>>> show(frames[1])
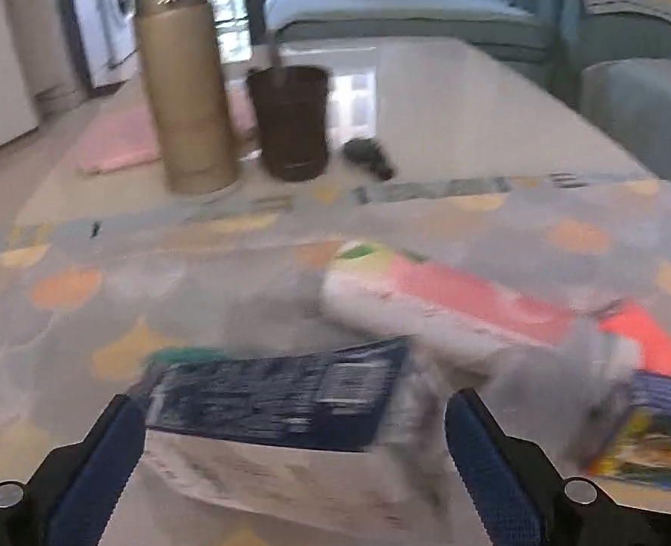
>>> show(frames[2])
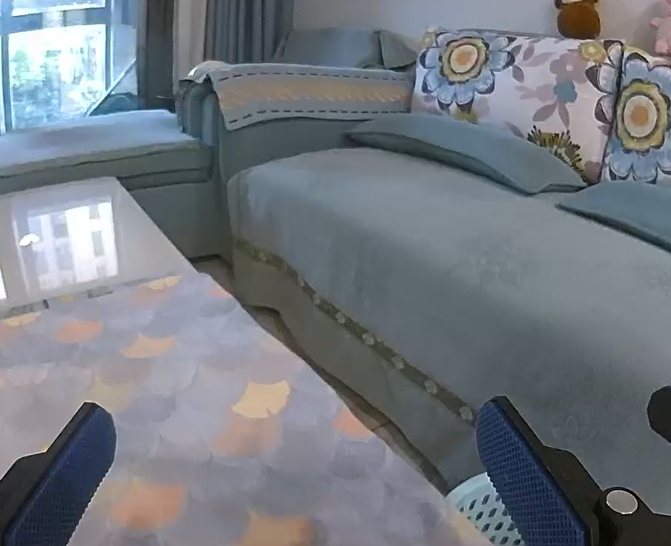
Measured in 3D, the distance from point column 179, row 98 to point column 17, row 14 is 2467 mm.
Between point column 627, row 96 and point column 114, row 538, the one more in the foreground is point column 114, row 538.
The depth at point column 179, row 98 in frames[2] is 1427 mm.
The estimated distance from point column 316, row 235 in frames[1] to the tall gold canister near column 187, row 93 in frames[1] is 153 mm.
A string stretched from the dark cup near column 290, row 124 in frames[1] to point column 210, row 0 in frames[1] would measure 127 mm.
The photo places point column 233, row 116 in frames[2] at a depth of 1147 mm.
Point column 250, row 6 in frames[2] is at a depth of 2197 mm.
